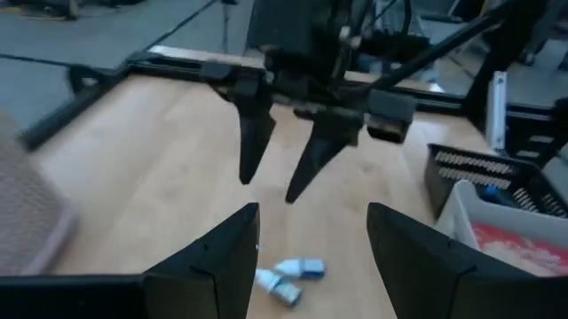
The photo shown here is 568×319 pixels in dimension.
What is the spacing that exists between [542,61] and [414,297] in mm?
4769

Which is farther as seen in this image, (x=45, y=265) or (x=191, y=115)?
(x=191, y=115)

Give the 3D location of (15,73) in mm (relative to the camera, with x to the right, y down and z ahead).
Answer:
(-2054, -674, 2161)

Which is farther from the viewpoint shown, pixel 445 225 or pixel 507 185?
pixel 507 185

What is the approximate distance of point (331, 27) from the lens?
7.13 inches

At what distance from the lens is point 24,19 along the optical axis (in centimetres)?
307.6

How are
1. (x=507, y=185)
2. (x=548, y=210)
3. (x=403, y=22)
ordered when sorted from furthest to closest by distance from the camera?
(x=403, y=22)
(x=507, y=185)
(x=548, y=210)

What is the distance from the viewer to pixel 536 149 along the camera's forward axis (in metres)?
0.634

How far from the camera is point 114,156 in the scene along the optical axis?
39.6 centimetres

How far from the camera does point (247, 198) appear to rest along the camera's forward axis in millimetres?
364

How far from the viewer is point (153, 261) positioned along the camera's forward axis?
0.284m

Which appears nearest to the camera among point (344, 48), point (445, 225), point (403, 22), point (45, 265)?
point (344, 48)

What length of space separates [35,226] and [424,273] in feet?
1.015

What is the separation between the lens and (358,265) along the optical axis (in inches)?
12.09

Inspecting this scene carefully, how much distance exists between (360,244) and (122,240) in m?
0.259

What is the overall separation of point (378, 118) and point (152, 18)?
4280mm

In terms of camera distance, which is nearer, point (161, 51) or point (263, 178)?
point (263, 178)

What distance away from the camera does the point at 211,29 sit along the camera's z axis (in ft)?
11.449

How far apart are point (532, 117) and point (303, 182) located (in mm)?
652

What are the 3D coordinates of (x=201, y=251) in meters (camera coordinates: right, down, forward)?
(-0.020, 0.021, 0.068)

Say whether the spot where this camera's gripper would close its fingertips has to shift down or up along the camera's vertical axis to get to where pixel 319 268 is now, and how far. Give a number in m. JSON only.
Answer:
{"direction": "down", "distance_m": 0.085}

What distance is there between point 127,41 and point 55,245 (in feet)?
10.913

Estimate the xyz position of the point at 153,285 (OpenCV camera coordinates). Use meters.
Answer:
(-0.017, 0.016, 0.037)

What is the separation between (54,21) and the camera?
3.142m

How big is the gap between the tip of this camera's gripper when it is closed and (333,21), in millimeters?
132

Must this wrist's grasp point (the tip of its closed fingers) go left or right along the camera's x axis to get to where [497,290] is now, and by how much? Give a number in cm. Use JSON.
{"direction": "right", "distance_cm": 2.6}

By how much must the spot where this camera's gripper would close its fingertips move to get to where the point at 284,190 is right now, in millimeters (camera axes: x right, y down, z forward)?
(-13, 17, 274)
